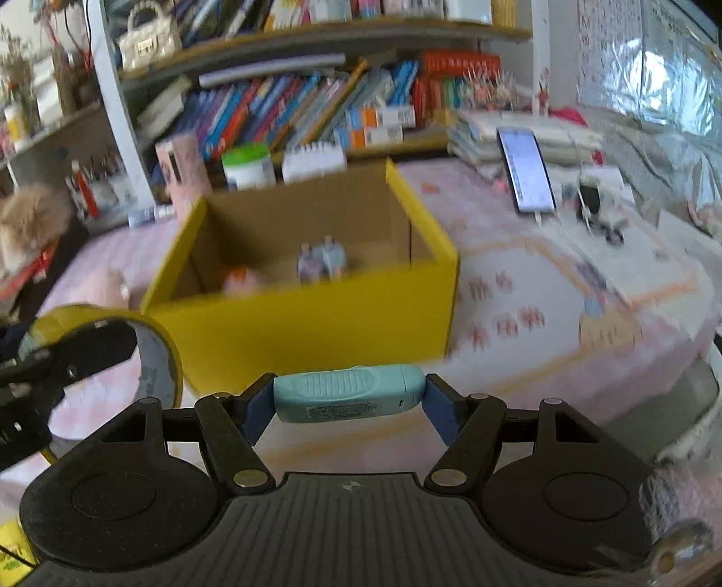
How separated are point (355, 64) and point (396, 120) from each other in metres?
0.168

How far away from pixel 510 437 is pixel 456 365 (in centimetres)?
24.0

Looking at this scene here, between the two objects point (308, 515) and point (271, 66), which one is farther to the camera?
point (271, 66)

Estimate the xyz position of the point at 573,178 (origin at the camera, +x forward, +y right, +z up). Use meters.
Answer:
(0.478, 0.405, 0.218)

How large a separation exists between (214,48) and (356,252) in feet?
1.666

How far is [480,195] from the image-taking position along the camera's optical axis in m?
0.558

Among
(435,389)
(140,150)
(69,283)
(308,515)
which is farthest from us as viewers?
(140,150)

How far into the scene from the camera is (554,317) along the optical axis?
13.13 inches

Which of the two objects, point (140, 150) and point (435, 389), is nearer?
point (435, 389)

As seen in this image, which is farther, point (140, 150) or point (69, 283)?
point (140, 150)

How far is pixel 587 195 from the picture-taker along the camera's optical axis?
0.433 meters

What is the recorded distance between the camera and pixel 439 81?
0.697m

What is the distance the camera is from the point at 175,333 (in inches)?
9.49

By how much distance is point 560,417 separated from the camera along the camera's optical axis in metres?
0.074

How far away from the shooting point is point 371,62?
2.114 ft

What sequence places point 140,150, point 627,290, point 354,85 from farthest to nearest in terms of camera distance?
point 354,85 > point 140,150 > point 627,290

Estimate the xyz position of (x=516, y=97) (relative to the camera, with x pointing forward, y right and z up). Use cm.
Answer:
(67.4, 43.1, 51.9)

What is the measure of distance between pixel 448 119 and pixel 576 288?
2.017 ft

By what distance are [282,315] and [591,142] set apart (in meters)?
0.668

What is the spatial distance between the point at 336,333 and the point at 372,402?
0.145 meters

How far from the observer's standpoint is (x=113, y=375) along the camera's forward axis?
33.5 cm

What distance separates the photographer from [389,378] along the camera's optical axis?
0.406 feet

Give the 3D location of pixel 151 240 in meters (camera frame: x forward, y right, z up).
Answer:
(0.576, -0.383, 0.117)
